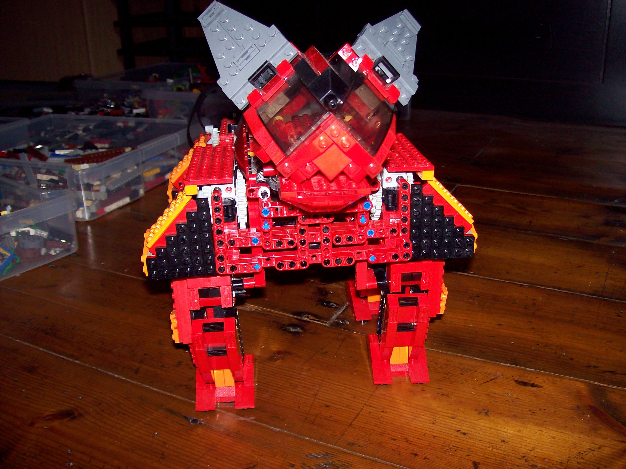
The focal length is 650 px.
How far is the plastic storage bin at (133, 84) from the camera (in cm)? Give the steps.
Edge pixels: (77, 94), (205, 72)
Physical size ~ 37.3 cm
Size in pixels = sqrt((205 - 77)**2 + (94 - 72)**2) = 130 px
Distance = focal length * physical size / size in pixels = 650 * 37.3 / 130 = 186.5 cm
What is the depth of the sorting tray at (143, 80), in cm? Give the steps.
Edge pixels: (78, 99), (207, 74)
Physical size ~ 37.7 cm
Size in pixels = sqrt((207 - 78)**2 + (99 - 74)**2) = 131 px
Distance = focal length * physical size / size in pixels = 650 * 37.7 / 131 = 187.1 cm
